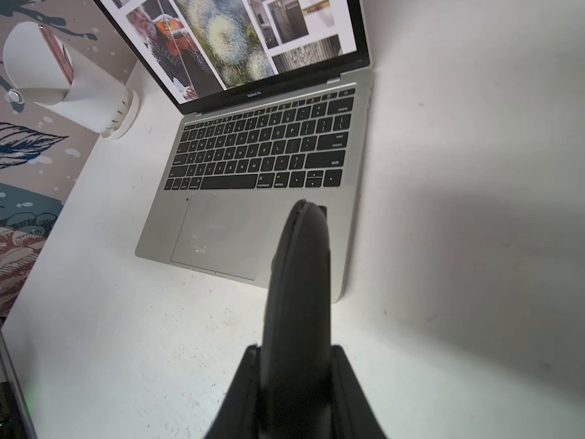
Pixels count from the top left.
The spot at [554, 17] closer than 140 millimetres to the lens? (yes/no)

No.

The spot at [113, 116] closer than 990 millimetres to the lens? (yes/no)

Yes.

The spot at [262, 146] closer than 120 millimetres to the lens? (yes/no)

No.

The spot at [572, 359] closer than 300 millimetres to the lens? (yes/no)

Yes.

